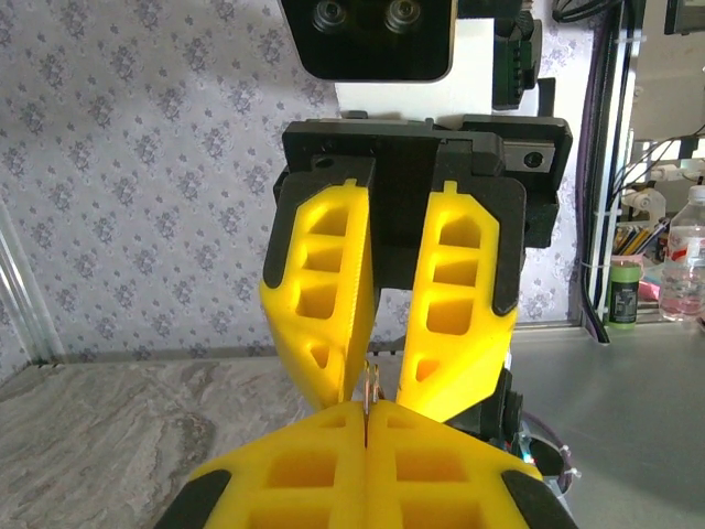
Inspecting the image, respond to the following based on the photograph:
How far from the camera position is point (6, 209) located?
2.475ft

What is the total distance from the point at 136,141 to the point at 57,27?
189 millimetres

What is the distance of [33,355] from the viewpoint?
83.4 cm

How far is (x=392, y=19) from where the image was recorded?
0.359 feet

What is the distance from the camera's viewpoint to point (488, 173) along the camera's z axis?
0.124 meters

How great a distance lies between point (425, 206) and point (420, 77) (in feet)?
0.138

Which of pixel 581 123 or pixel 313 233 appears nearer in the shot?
pixel 313 233

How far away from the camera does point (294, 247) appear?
118 millimetres

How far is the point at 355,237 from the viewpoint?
0.117 metres

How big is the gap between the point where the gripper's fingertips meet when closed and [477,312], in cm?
3.8

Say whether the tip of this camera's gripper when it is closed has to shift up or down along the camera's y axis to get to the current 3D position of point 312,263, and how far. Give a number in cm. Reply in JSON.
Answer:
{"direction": "up", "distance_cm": 3.5}

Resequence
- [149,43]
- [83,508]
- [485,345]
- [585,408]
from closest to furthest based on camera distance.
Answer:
1. [485,345]
2. [83,508]
3. [585,408]
4. [149,43]

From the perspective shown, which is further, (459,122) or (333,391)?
(459,122)

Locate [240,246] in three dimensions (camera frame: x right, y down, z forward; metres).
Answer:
(-0.206, -0.033, 0.760)

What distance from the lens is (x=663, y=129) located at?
0.620 meters

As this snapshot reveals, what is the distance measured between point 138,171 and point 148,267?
6.86 inches

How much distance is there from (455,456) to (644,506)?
503 mm

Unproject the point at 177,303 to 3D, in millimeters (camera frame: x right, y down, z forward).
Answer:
(-338, 72, 809)

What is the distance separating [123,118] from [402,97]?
682mm

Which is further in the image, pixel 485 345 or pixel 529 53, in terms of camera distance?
pixel 529 53

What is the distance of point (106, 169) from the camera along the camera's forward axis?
72.2cm

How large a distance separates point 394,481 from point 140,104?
2.512 feet

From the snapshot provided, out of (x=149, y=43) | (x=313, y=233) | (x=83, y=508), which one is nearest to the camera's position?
(x=313, y=233)

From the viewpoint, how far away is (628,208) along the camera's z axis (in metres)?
1.049

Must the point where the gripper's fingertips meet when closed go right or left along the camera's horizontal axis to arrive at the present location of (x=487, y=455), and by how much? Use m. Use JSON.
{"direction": "right", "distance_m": 0.019}

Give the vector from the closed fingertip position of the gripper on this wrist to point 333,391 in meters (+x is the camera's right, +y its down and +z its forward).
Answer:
(-0.007, -0.006, 0.007)

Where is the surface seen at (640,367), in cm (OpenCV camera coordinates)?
(41.6, 15.1, 62.9)
